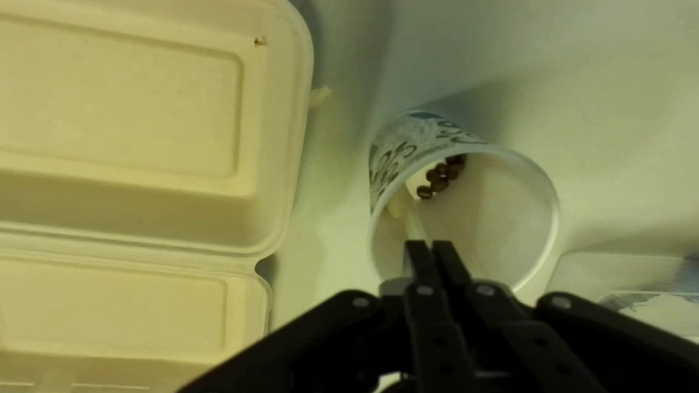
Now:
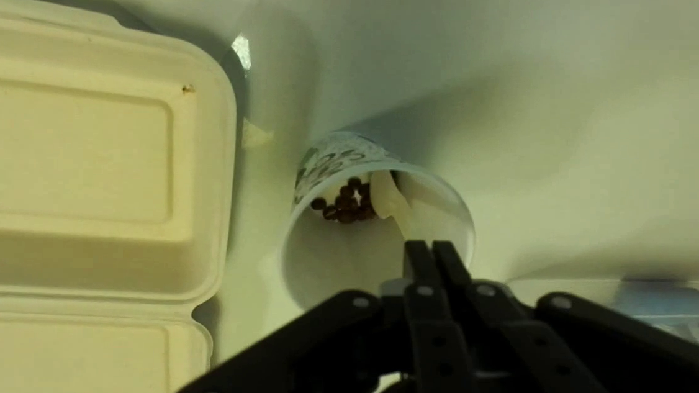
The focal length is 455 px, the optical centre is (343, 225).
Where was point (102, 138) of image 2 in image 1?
[175, 90]
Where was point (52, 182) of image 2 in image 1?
[125, 133]
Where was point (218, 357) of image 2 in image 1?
[275, 313]
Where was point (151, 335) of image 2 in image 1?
[210, 287]
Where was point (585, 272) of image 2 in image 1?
[647, 247]
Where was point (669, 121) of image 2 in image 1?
out of view
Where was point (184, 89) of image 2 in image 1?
[256, 42]
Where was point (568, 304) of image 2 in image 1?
on the gripper
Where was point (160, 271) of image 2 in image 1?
[225, 225]
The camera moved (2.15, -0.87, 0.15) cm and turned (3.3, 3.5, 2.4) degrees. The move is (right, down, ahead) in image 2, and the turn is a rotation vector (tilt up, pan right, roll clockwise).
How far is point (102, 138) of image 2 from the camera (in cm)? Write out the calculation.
Match in image 1: (175, 90)
Lens distortion: small
With the camera's turn undone = (175, 90) rotated by (-3.3, -3.5, -2.4) degrees = (140, 123)
Disparity in x = 140 - 102 = 38 px
Pixels from centre = 140 - 343 = -203 px
Depth = (focal length * move right - pixels from centre * move ahead) / disparity = (455 * 2.15 - (-203) * 0.15) / 38 = (978.25 - (-30.45)) / 38 = 1008.7 / 38 = 26.5 cm
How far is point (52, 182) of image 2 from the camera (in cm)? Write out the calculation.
Match in image 1: (125, 133)
Lens distortion: small
With the camera's turn undone = (125, 133) rotated by (-3.3, -3.5, -2.4) degrees = (89, 167)
Disparity in x = 89 - 52 = 37 px
Pixels from centre = 89 - 343 = -254 px
Depth = (focal length * move right - pixels from centre * move ahead) / disparity = (455 * 2.15 - (-254) * 0.15) / 37 = (978.25 - (-38.1)) / 37 = 1016.35 / 37 = 27.5 cm
